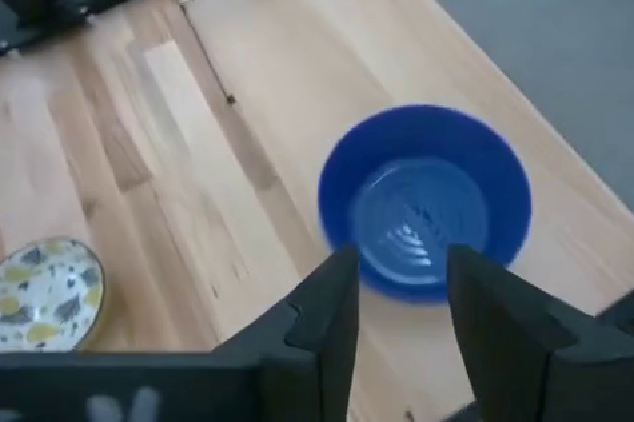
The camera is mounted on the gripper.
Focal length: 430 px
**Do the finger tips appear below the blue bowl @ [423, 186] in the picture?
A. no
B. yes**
B.

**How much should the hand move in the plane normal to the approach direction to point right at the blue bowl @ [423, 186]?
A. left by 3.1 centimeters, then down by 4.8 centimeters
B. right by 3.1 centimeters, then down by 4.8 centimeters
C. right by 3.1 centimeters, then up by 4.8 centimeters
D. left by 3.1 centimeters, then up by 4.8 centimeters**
B.

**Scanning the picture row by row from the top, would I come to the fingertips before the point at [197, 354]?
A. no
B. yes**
B.

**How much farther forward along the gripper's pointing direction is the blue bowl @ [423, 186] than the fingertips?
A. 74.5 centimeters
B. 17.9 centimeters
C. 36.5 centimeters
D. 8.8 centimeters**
B.

